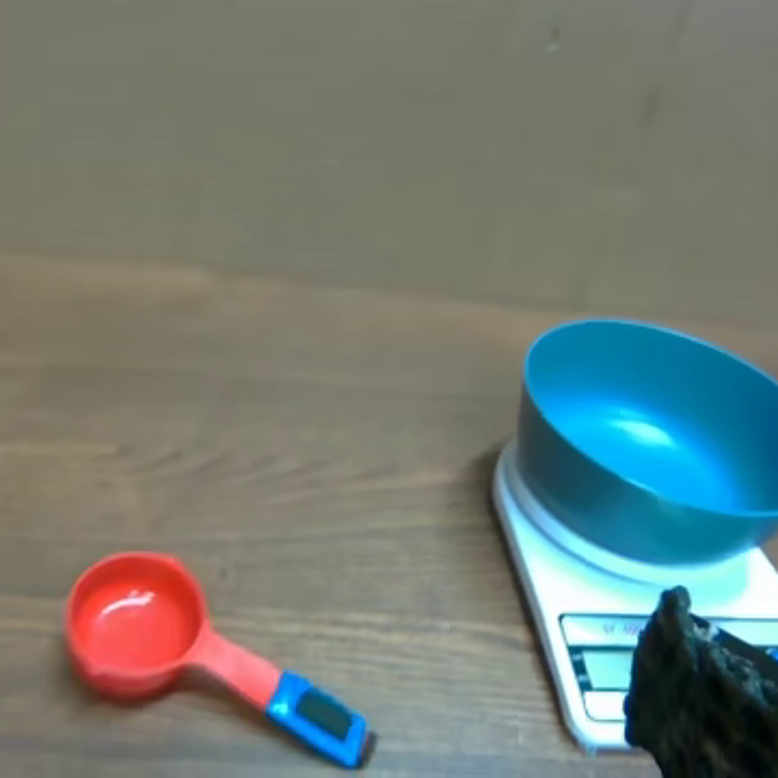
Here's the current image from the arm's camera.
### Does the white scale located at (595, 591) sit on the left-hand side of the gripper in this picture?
no

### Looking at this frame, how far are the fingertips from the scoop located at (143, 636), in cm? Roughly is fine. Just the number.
27

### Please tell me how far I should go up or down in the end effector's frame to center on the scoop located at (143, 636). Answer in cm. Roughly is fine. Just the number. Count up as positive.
-18

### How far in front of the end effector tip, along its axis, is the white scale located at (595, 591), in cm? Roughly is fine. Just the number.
22

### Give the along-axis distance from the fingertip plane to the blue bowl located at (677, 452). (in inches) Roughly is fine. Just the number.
12

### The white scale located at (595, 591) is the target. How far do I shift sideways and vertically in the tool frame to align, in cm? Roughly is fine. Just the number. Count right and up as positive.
[15, -19]

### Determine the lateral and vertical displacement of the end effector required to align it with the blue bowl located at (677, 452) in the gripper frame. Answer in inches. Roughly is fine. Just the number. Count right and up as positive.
[9, -6]

